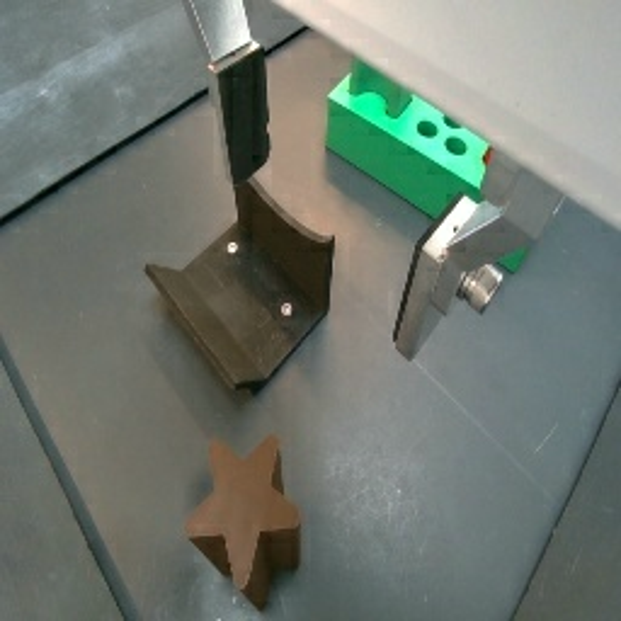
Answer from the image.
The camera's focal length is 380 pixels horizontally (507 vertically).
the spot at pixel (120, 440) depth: 29.3 centimetres
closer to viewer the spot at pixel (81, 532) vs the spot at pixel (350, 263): the spot at pixel (81, 532)
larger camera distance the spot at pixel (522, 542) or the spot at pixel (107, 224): the spot at pixel (107, 224)
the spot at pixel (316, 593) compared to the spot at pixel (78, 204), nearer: the spot at pixel (316, 593)
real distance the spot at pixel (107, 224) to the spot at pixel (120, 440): 18.3 centimetres
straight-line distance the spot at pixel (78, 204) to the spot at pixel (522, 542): 46.8 centimetres
